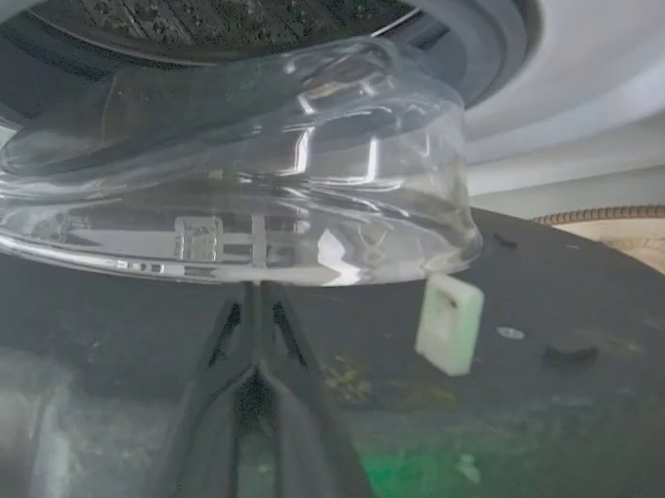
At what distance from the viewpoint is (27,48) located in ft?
0.94

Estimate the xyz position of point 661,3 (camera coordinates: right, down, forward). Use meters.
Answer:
(0.127, -0.096, 0.205)

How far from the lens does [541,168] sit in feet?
1.63

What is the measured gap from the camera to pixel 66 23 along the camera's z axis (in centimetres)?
31.7

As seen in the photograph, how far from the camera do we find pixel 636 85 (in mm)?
292

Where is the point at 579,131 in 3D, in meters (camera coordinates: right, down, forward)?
(0.169, -0.082, 0.361)

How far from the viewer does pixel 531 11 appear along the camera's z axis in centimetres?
21.2

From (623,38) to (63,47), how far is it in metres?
0.34

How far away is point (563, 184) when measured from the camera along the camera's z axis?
0.55m

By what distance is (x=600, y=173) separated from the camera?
0.51 meters

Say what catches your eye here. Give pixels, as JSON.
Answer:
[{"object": "door", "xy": [223, 209]}]

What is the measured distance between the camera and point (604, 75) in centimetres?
28.7
